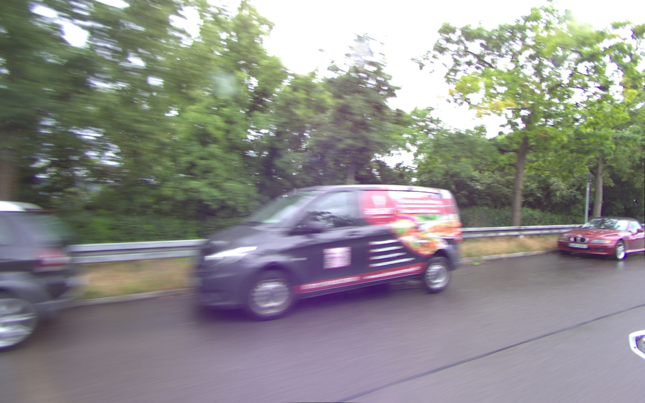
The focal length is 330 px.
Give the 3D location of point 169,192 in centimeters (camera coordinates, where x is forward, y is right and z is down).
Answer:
(952, -447, -32)

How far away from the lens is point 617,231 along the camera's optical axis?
35.0 feet

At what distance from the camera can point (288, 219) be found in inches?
185

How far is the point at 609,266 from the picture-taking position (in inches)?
344

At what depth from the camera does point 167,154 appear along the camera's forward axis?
35.4ft

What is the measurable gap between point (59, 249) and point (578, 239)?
43.3ft

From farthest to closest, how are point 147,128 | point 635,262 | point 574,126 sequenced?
point 574,126 → point 635,262 → point 147,128

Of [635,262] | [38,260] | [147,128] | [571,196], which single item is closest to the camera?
[38,260]

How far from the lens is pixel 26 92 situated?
17.5 ft

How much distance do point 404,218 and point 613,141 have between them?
1449 cm

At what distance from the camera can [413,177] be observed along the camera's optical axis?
670 inches

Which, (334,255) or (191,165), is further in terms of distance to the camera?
(191,165)

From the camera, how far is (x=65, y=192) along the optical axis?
1072 cm

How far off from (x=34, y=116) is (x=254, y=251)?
4.54 m

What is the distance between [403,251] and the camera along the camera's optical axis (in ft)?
18.6

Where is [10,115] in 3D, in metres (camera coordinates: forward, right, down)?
(5.15, -4.90, -1.32)

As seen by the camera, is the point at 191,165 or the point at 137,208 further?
the point at 191,165

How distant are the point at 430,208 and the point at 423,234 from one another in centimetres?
56

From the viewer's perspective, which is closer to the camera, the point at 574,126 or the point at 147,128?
the point at 147,128

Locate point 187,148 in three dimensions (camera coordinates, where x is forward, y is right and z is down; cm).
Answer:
(1033, -430, -167)

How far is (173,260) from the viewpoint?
244 inches

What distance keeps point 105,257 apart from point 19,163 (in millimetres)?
3525

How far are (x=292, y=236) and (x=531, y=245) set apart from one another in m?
10.2
